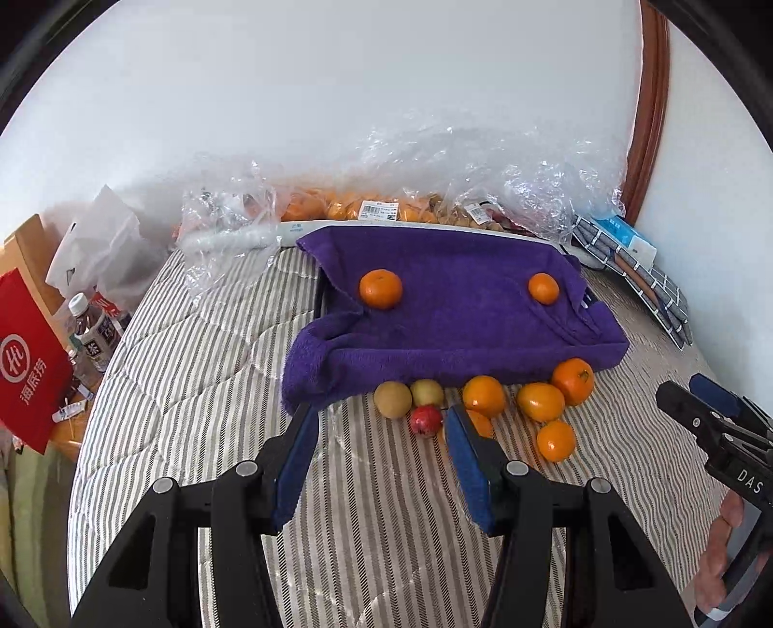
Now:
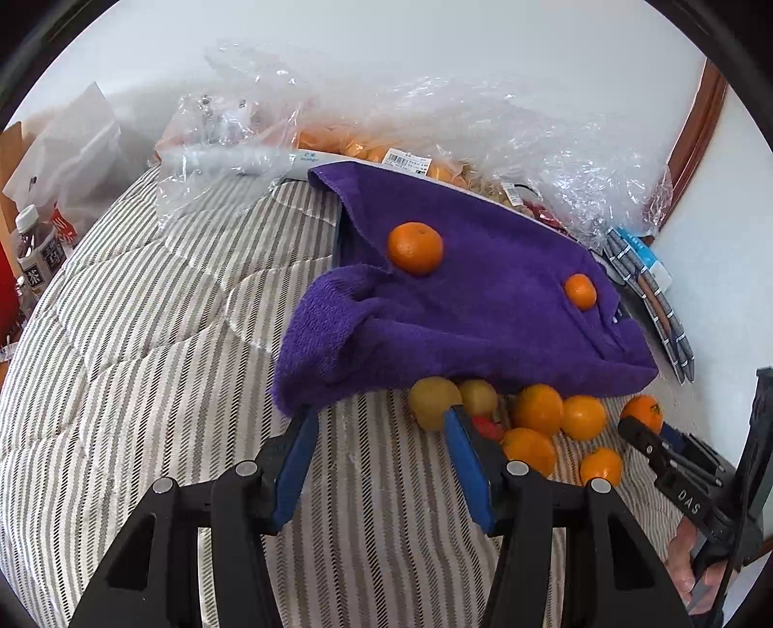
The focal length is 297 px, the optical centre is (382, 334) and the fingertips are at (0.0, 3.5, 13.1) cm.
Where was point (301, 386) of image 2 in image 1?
[299, 398]
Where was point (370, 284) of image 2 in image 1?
[343, 325]
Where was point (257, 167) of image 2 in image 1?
[257, 246]
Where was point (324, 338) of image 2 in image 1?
[307, 367]
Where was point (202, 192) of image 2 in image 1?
[220, 275]
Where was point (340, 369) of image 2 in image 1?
[322, 385]
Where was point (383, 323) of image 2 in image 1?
[345, 352]
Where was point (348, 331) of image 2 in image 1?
[320, 360]
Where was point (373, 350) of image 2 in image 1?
[345, 371]
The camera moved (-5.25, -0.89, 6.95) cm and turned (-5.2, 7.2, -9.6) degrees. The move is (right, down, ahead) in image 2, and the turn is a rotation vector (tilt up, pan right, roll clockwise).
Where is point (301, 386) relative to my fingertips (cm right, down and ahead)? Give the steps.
In image 1: (299, 398)
Lens distortion: small
Corrected for the turn = (299, 398) rotated by (5.2, -7.2, 9.6) degrees = (251, 354)
Shift in x = 251 − 301 = -50 px
Pixels from centre = 251 − 382 = -131 px
Depth = (focal length × move right − pixels from centre × move ahead) / shift = (297 × (-5.25) − (-131) × 6.95) / (-50) = (-1559.25 − (-910.45)) / (-50) = -648.8 / (-50) = 13.0 cm
Right of the camera ≈ -3.7 cm
Down from the camera ≈ 2.3 cm
Offset = (right, down, depth) − fingertips = (-3.7, 2.3, 13.0) − (0.0, 3.5, 13.1) = (-3.7, -1.2, -0.1) cm
Between the fingers? maybe
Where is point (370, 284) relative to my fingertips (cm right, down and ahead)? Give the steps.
In image 1: (343, 325)
Lens distortion: small
Corrected for the turn = (343, 325) rotated by (5.2, -7.2, 9.6) degrees = (308, 288)
Shift in x = 308 − 370 = -62 px
Pixels from centre = 308 − 382 = -74 px
Depth = (focal length × move right − pixels from centre × move ahead) / shift = (297 × (-5.25) − (-74) × 6.95) / (-62) = (-1559.25 − (-514.3)) / (-62) = -1044.95 / (-62) = 16.9 cm
Right of the camera = (x − centre x) × depth / focal length = (370 − 382) × 16.9 / 297 = -0.7 cm
Down from the camera = (y − centre y) × depth / focal length = (284 − 334) × 16.9 / 297 = -2.8 cm
Offset = (right, down, depth) − fingertips = (-0.7, -2.8, 16.9) − (0.0, 3.5, 13.1) = (-0.7, -6.3, 3.8) cm
Between the fingers? no
